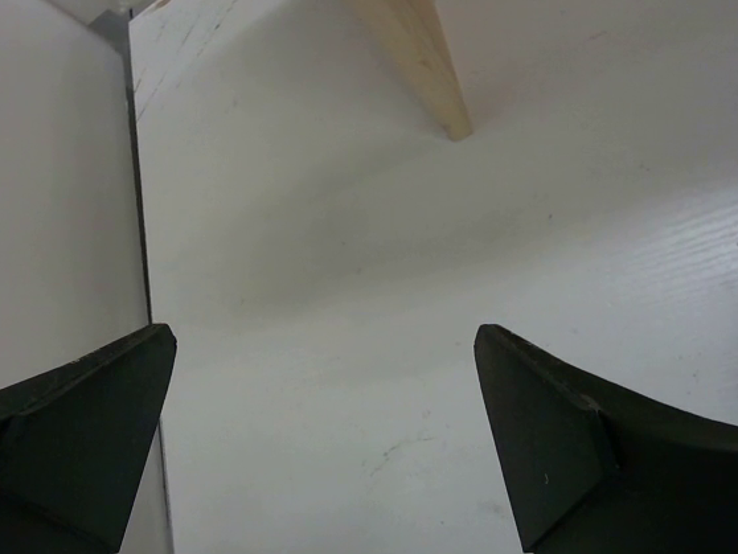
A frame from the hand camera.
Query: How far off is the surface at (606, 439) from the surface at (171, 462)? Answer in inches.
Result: 16.0
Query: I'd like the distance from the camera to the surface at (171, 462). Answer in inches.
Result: 16.2
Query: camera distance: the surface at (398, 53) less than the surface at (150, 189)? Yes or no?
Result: yes
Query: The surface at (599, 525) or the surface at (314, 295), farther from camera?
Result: surface at (314, 295)
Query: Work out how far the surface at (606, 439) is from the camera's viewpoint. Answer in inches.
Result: 3.1
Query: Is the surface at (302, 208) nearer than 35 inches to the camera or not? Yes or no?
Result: yes
